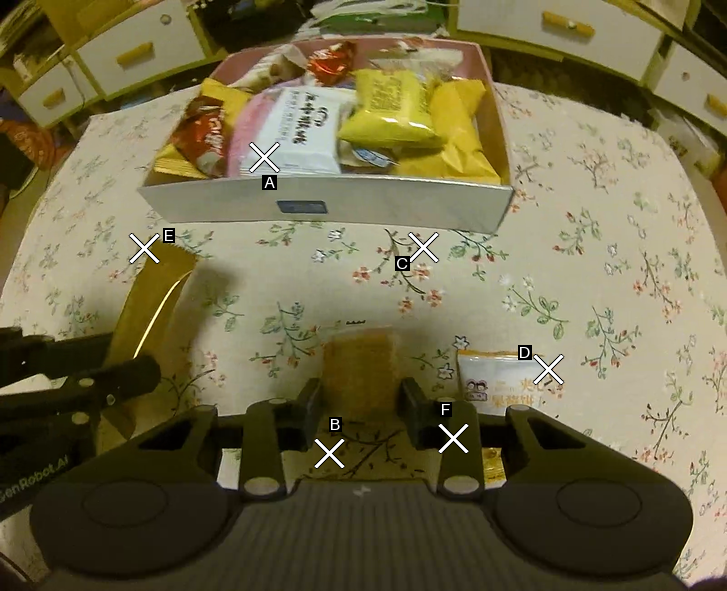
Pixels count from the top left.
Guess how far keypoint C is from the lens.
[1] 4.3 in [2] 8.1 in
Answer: [2]
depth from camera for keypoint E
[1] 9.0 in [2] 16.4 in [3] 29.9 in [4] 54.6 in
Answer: [1]
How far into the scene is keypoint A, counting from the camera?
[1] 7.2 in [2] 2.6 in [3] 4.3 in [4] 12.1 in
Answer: [1]
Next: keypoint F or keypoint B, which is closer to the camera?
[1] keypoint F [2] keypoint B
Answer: [1]
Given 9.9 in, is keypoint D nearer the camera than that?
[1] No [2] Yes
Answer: [2]
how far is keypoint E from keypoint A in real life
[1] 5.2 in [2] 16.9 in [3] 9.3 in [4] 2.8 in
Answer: [1]
